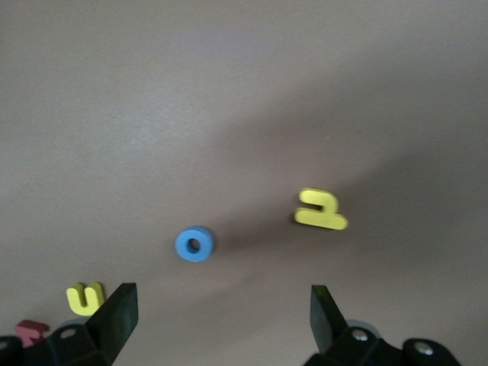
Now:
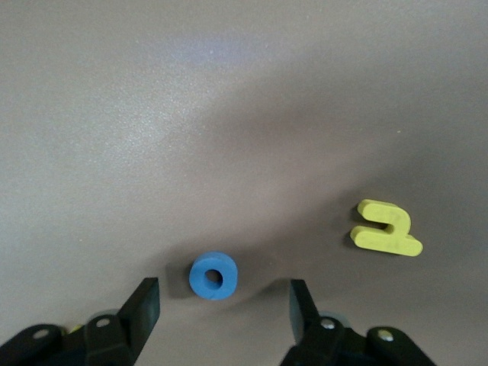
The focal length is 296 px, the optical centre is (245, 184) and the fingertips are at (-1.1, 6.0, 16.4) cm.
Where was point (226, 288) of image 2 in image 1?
[203, 253]
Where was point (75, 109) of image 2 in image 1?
[94, 120]
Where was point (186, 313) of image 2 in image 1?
[174, 271]
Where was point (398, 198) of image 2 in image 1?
[329, 186]
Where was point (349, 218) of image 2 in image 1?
[293, 201]
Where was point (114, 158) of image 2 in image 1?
[122, 156]
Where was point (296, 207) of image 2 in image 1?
[255, 193]
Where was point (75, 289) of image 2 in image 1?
[92, 254]
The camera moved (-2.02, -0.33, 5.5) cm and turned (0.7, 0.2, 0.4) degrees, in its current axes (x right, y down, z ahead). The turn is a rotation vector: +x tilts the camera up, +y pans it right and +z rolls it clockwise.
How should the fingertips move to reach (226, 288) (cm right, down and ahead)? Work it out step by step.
In image 1: (203, 253)
Lens distortion: small
With the camera's turn undone = (203, 253) rotated by (-0.7, -0.2, -0.4) degrees = (202, 257)
Shift in y = 257 − 288 = -31 px
Pixels from centre = 257 − 184 = 73 px
Depth = (focal length × move down − pixels from centre × move ahead) ÷ shift = (296 × (-0.33) − 73 × 5.5) ÷ (-31) = (-97.68 − 401.5) ÷ (-31) = -499.18 ÷ (-31) = 16.1 cm
Right of the camera = (x − centre x) × depth ÷ focal length = (226 − 245) × 16.1 ÷ 296 = -1.0 cm
Down from the camera = (y − centre y) × depth ÷ focal length = (288 − 184) × 16.1 ÷ 296 = 5.7 cm
Offset = (right, down, depth) − fingertips = (-1.0, 5.7, 16.1) − (-1.1, 6.0, 16.4) = (0.1, -0.3, -0.3) cm
Is that point where the fingertips would close? yes
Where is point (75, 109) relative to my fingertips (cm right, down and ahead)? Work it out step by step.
In image 1: (94, 120)
Lens distortion: small, but the parallax is too slight for a reliable depth
Depth ≈ 14.6 cm
Right of the camera = (x − centre x) × depth ÷ focal length = (75 − 245) × 14.6 ÷ 296 = -8.4 cm
Down from the camera = (y − centre y) × depth ÷ focal length = (109 − 184) × 14.6 ÷ 296 = -3.7 cm
Offset = (right, down, depth) − fingertips = (-8.4, -3.7, 14.6) − (-1.1, 6.0, 16.4) = (-7.3, -9.7, -1.8) cm
Is that point where the fingertips would close? no
